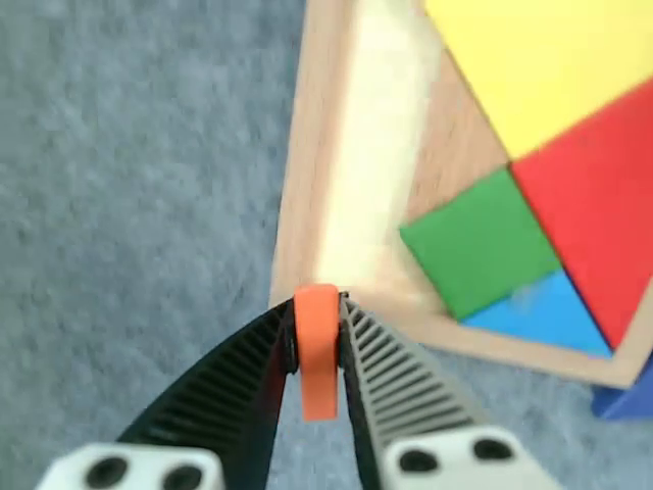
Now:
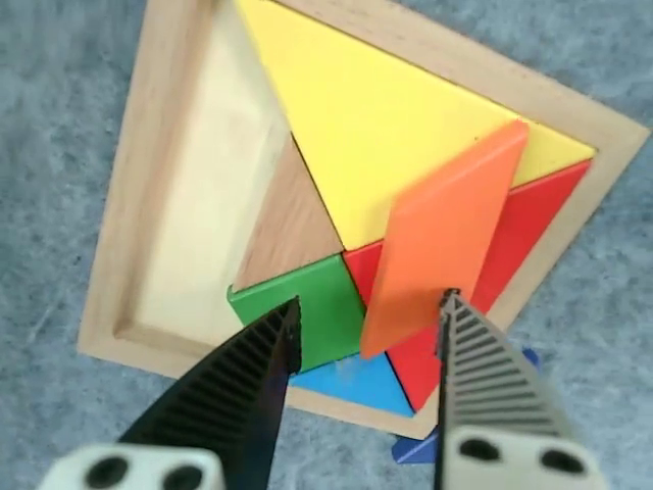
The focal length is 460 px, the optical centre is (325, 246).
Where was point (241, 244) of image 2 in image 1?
[405, 182]
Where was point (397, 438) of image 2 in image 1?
[594, 391]
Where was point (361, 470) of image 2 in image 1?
[559, 436]
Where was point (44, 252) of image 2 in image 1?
[236, 221]
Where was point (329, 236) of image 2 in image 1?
[494, 150]
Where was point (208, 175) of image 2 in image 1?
[370, 117]
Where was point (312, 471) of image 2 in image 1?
hidden
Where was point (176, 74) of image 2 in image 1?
[336, 27]
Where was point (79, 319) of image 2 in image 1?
[266, 282]
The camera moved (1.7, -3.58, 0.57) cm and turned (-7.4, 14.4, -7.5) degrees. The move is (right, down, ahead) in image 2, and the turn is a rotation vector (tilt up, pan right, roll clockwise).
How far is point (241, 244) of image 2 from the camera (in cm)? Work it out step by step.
In image 1: (405, 182)
Lens distortion: small
Corrected for the turn = (405, 182) rotated by (7.4, -14.4, 7.5) degrees = (301, 125)
Parallax in y = 125 - 244 = -119 px
Pixels from centre = 125 - 246 = -121 px
Depth = (focal length · move down - pixels from centre · move ahead) / parallax = (460 · (-3.58) - (-121) · 0.57) / (-119) = (-1646.8 - (-68.97)) / (-119) = -1577.83 / (-119) = 13.3 cm
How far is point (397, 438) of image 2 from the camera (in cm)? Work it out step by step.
In image 1: (594, 391)
Lens distortion: small
Corrected for the turn = (594, 391) rotated by (7.4, -14.4, 7.5) degrees = (436, 339)
Parallax in y = 339 - 438 = -99 px
Pixels from centre = 339 - 246 = 93 px
Depth = (focal length · move down - pixels from centre · move ahead) / parallax = (460 · (-3.58) - 93 · 0.57) / (-99) = (-1646.8 - 53.01) / (-99) = -1699.81 / (-99) = 17.2 cm
